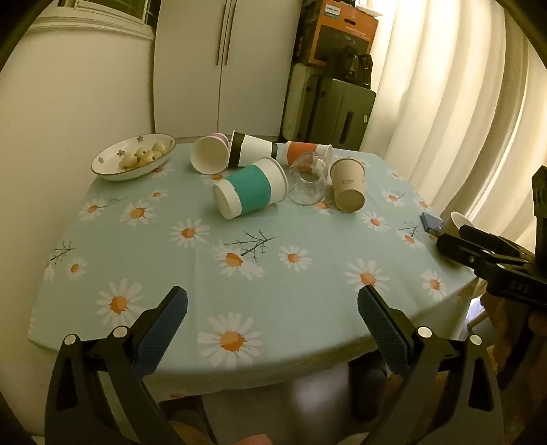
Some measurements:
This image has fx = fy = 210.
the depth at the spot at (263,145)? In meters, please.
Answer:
0.381
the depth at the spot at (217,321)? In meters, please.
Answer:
0.189
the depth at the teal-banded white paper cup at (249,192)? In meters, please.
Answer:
0.273
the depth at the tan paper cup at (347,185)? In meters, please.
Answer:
0.325
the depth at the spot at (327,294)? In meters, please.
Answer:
0.229
